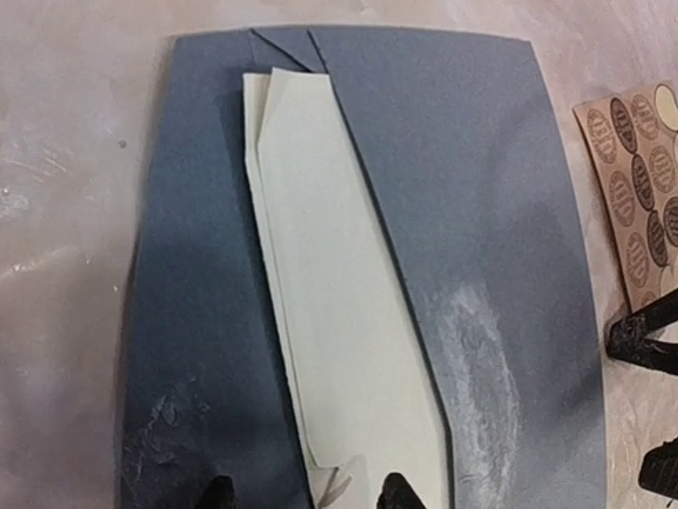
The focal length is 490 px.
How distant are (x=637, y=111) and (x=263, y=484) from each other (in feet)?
0.767

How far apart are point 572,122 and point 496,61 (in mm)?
46

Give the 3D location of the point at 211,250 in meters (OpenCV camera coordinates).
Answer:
(-0.027, -0.001, 0.100)

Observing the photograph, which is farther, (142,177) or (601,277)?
(601,277)

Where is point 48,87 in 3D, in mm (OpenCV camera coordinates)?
(-59, -35, 84)

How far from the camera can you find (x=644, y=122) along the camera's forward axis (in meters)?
0.209

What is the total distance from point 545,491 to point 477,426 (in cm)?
5.1

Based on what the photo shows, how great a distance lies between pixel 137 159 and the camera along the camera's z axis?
9.3 centimetres

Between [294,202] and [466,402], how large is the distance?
0.245 ft

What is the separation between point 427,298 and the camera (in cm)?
12.7

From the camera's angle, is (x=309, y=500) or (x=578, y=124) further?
(x=578, y=124)

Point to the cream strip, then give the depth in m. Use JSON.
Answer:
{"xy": [328, 308], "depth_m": 0.113}

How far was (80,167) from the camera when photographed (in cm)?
8.7

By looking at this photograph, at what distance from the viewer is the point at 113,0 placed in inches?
3.62

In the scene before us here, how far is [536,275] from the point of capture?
0.498 ft

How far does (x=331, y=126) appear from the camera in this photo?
0.117 meters

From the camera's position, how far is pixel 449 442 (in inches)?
5.06

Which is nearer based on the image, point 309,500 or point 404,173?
point 309,500

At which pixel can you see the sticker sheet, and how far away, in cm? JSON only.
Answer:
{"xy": [645, 189], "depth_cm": 20.0}
